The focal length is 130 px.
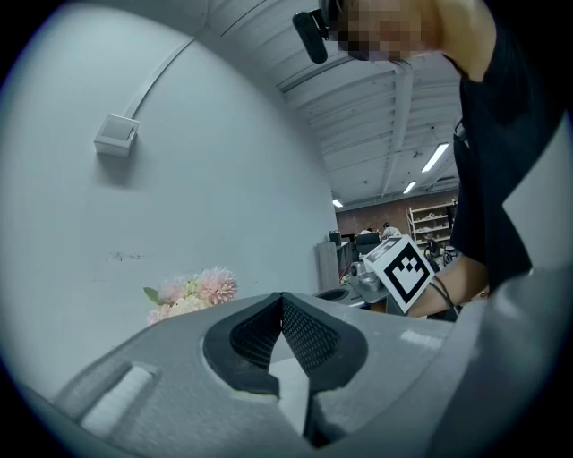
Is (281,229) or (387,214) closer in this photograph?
(281,229)

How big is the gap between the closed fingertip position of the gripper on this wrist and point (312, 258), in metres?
0.81

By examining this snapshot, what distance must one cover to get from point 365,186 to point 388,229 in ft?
5.12

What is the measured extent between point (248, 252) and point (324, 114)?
73.42 inches

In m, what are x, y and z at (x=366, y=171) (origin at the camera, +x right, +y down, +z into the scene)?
(1.989, -1.415, 2.867)

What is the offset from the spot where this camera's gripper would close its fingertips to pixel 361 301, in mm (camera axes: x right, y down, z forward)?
(77, 29, 19)

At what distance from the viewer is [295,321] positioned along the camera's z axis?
8.4 centimetres

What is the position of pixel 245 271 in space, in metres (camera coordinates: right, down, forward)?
(-0.135, 0.146, 0.441)

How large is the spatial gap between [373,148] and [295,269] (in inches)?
104.65

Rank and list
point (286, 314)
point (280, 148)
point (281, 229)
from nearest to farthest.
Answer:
1. point (286, 314)
2. point (281, 229)
3. point (280, 148)

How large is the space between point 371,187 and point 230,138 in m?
4.59

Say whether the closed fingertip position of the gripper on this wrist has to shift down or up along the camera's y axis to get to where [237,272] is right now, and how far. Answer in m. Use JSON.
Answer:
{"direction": "down", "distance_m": 0.089}

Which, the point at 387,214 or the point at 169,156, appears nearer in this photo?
the point at 169,156

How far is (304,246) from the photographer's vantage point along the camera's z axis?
0.83 metres

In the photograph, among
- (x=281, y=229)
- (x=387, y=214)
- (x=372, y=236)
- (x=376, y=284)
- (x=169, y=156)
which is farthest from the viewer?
(x=387, y=214)

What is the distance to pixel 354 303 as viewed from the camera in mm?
131

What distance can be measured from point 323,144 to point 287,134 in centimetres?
132.8

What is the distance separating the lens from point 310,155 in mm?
1299

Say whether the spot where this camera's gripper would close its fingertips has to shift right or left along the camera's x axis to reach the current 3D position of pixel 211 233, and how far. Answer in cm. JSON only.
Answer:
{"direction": "left", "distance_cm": 22.1}

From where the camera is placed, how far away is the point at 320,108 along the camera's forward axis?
1263 millimetres

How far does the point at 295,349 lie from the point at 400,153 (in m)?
3.20

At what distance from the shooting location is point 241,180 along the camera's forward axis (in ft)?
1.60

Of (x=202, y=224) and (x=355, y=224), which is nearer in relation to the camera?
(x=202, y=224)

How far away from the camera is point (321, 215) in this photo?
1232 millimetres

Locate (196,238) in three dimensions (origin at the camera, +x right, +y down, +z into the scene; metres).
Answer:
(-0.236, 0.025, 0.322)

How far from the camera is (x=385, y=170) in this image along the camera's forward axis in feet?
9.25

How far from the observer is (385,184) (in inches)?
130.24
